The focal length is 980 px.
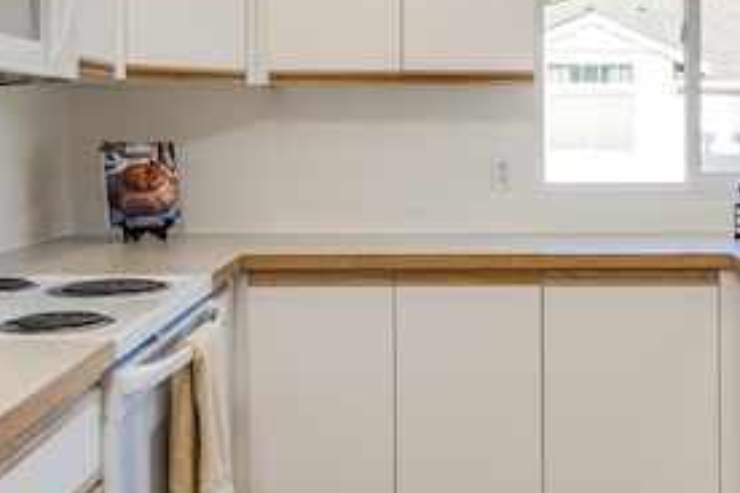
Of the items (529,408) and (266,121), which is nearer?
(529,408)

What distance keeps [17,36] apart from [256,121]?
1307 mm

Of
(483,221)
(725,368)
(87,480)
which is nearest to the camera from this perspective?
(87,480)

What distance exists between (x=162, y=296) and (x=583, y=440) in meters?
1.23

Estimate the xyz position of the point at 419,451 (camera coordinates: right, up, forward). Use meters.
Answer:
(0.14, -0.53, 2.63)

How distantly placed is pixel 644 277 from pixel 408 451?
0.77 metres

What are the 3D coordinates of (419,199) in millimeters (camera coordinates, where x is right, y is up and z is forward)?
(158, 150, 3060)

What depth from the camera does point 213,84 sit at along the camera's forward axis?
2803 mm

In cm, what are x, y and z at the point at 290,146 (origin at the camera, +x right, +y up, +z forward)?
(-24, 32, 307)

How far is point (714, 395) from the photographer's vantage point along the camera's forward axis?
255cm

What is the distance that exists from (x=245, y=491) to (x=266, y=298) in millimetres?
510

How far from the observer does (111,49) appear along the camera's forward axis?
244 cm

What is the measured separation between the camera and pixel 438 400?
2607 millimetres

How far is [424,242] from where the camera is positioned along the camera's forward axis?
2817 mm

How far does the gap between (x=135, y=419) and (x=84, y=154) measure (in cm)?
164

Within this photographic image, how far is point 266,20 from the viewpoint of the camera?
8.97ft

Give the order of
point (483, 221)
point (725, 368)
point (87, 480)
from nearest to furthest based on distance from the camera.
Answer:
point (87, 480), point (725, 368), point (483, 221)

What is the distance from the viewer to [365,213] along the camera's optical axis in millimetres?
3074

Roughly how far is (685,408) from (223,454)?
4.09ft

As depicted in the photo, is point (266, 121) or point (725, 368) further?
point (266, 121)

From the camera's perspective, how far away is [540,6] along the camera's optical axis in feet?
9.76

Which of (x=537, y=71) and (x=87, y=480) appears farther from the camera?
(x=537, y=71)

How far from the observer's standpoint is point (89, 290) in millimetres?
2008
